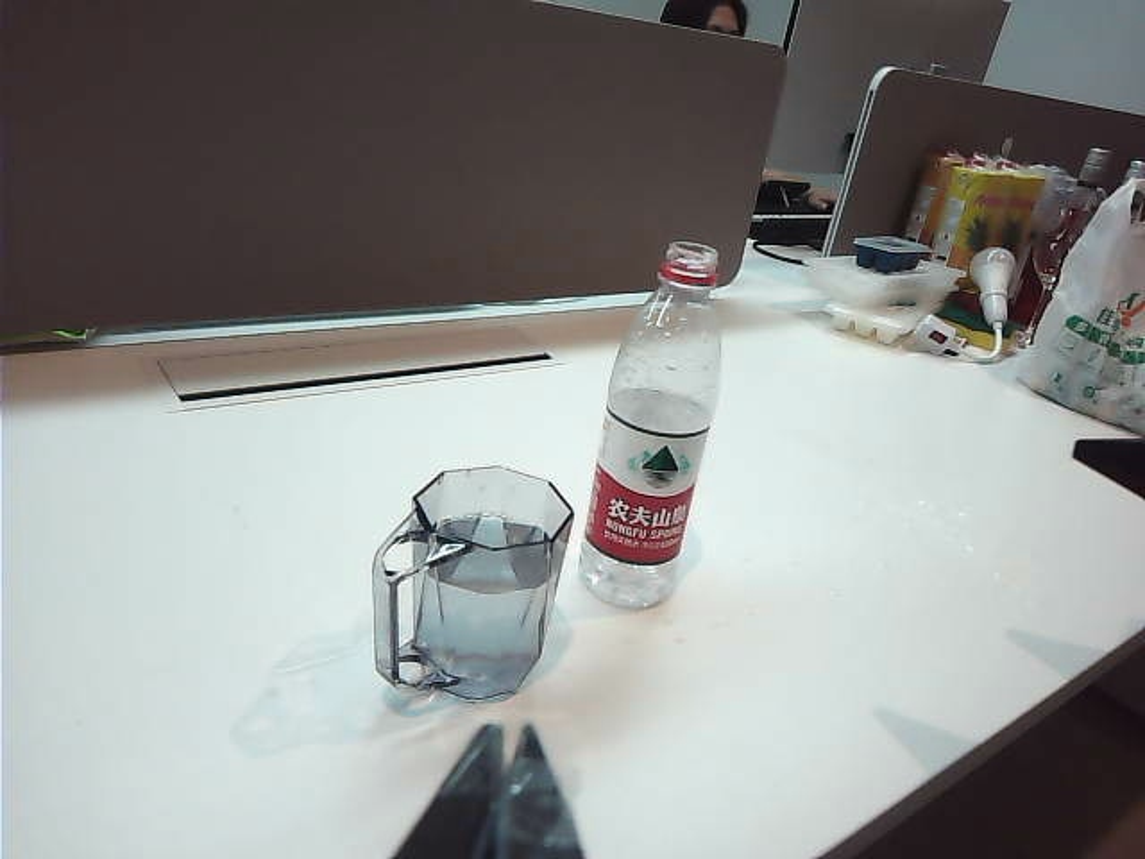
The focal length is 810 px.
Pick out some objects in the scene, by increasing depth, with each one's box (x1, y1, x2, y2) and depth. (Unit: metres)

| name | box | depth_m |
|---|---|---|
| clear glass mug | [372, 467, 572, 700] | 0.395 |
| plastic water bottle | [580, 242, 721, 608] | 0.459 |
| gray desk divider | [0, 0, 784, 335] | 0.724 |
| white plastic bag | [1018, 181, 1145, 435] | 0.989 |
| clear plastic container | [805, 256, 964, 308] | 1.169 |
| gray desk divider | [825, 68, 1145, 254] | 1.262 |
| glass bottle | [1025, 149, 1111, 345] | 1.263 |
| gray desk divider | [768, 0, 1009, 174] | 1.555 |

